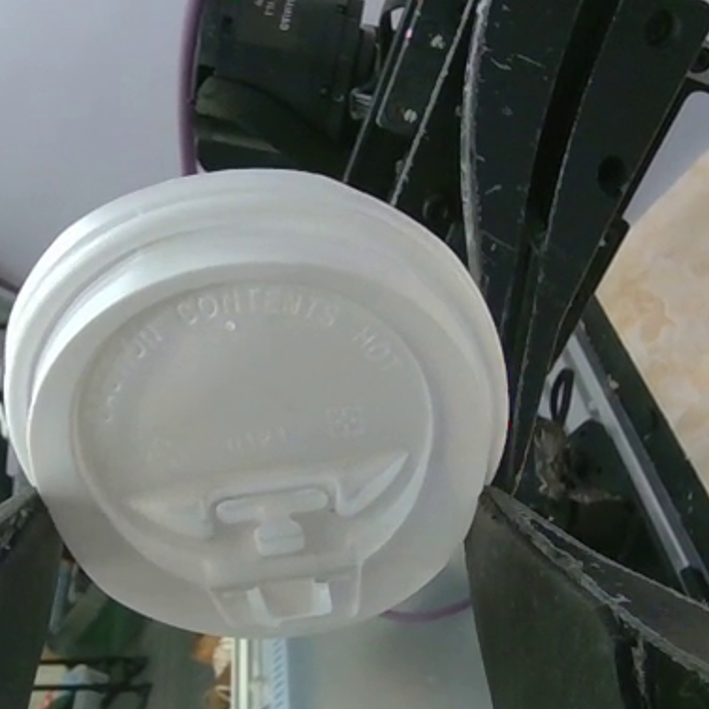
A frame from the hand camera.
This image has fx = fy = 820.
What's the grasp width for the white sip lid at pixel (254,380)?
8 centimetres

